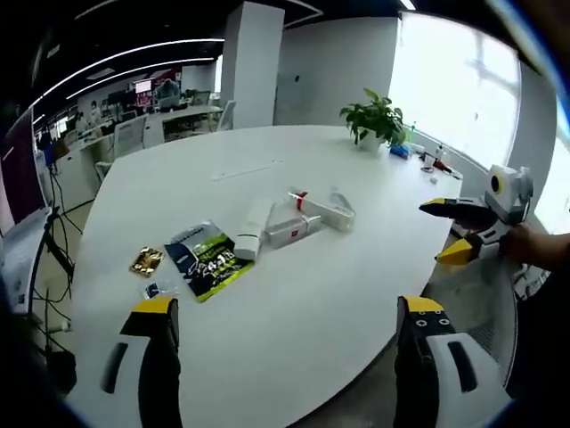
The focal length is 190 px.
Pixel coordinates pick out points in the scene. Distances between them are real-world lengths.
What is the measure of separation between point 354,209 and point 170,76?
20.921 ft

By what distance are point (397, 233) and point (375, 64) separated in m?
2.71

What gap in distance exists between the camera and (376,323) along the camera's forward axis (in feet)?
0.78

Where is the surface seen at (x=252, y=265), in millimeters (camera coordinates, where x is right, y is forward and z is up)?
(-62, 312, -88)

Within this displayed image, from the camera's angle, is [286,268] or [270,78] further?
[270,78]

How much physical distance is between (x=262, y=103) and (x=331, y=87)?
1183 millimetres

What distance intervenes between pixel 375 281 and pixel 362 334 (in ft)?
0.36

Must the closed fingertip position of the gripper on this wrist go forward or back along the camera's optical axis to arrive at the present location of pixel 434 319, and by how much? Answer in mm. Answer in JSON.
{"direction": "back", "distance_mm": 71}

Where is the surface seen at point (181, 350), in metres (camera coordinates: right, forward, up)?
(-0.146, 0.174, -0.186)

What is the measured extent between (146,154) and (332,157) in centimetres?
90.1

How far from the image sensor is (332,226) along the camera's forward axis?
1.357 feet

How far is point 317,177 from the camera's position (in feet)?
1.98

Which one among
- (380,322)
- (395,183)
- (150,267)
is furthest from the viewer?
(395,183)

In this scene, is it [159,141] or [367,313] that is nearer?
[367,313]

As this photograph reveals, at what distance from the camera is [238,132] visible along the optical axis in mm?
1006

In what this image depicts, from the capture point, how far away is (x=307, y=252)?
348mm

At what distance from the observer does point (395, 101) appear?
73.51 inches

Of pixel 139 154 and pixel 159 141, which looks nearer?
pixel 139 154

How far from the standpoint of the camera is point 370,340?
8.44 inches

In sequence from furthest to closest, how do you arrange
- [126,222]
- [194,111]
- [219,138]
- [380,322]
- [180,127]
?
[180,127]
[194,111]
[219,138]
[126,222]
[380,322]

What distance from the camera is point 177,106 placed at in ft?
7.49

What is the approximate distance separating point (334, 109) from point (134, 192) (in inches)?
118.35

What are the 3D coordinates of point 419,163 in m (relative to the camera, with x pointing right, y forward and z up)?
(0.897, 1.024, 0.343)

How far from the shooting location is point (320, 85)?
263.8 centimetres

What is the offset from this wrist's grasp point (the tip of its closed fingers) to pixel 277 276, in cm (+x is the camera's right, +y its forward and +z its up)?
(-1.6, 17.5, -5.4)

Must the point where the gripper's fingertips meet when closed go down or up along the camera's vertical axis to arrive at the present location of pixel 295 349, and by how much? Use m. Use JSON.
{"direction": "down", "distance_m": 0.131}

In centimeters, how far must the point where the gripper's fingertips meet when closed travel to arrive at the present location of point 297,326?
15.4
